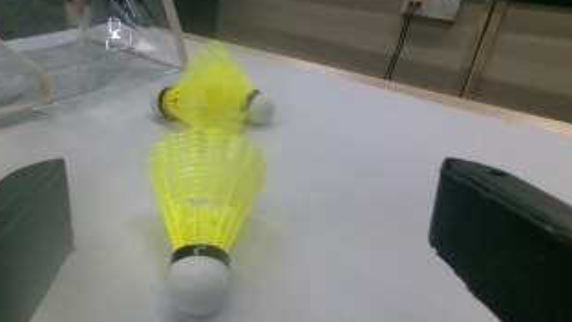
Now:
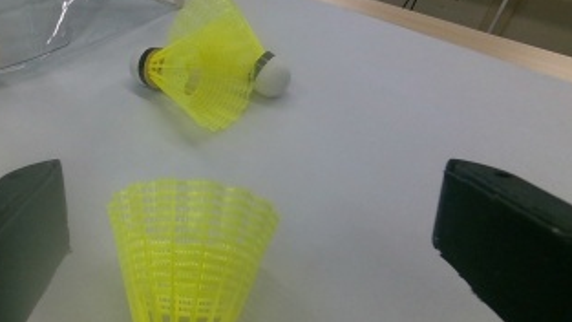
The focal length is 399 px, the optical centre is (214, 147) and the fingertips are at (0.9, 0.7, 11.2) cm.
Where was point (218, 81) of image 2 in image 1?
[219, 111]
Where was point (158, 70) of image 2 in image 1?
[173, 100]
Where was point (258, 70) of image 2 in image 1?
[249, 102]
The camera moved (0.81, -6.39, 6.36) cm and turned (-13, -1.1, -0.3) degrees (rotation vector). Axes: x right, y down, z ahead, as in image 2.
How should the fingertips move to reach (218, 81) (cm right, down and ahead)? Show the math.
Match in image 1: (219, 111)
Lens distortion: small
With the camera's turn undone = (219, 111) rotated by (13, 1.1, 0.3) degrees = (228, 16)
Parallax in y = 16 − 81 = -65 px
Pixels from centre = 16 − 147 = -131 px
Depth = (focal length × move down − pixels from centre × move ahead) ÷ parallax = (399 × (-6.39) − (-131) × 6.36) ÷ (-65) = (-2549.61 − (-833.16)) ÷ (-65) = -1716.45 ÷ (-65) = 26.4 cm
Right of the camera = (x − centre x) × depth ÷ focal length = (218 − 214) × 26.4 ÷ 399 = 0.3 cm
Down from the camera = (y − centre y) × depth ÷ focal length = (81 − 147) × 26.4 ÷ 399 = -4.4 cm
From the fingertips = (right, down, depth) − fingertips = (0.3, -4.4, 26.4) − (0.9, 0.7, 11.2) = (-0.6, -5.1, 15.2) cm
Between the fingers? no
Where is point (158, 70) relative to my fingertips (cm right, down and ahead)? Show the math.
Match in image 1: (173, 100)
Lens distortion: small
With the camera's turn undone = (173, 100) rotated by (13, 1.1, 0.3) degrees = (179, 4)
Parallax in y = 4 − 70 = -66 px
Pixels from centre = 4 − 147 = -143 px
Depth = (focal length × move down − pixels from centre × move ahead) ÷ parallax = (399 × (-6.39) − (-143) × 6.36) ÷ (-66) = (-2549.61 − (-909.48)) ÷ (-66) = -1640.13 ÷ (-66) = 24.9 cm
Right of the camera = (x − centre x) × depth ÷ focal length = (158 − 214) × 24.9 ÷ 399 = -3.5 cm
Down from the camera = (y − centre y) × depth ÷ focal length = (70 − 147) × 24.9 ÷ 399 = -4.8 cm
From the fingertips = (right, down, depth) − fingertips = (-3.5, -4.8, 24.9) − (0.9, 0.7, 11.2) = (-4.4, -5.5, 13.7) cm
Between the fingers? no
